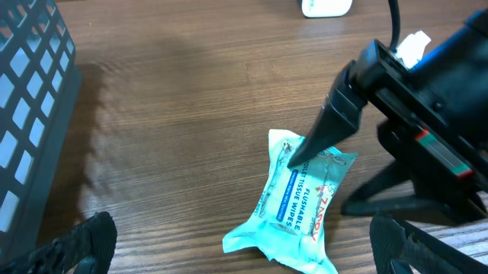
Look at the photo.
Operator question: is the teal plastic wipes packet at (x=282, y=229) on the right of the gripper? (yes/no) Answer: yes
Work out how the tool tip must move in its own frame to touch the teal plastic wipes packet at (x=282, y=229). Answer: right by 0.027 m; down by 0.060 m; forward by 0.055 m
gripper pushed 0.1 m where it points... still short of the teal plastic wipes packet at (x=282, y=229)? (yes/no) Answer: no
